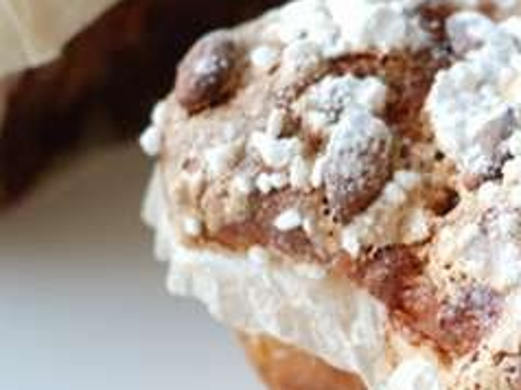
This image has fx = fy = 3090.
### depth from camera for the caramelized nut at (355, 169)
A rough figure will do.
21 inches.

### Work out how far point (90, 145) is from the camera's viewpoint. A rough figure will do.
25 inches.

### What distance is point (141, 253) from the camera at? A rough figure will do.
25 inches.

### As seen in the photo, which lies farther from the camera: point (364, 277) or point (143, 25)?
Point (143, 25).

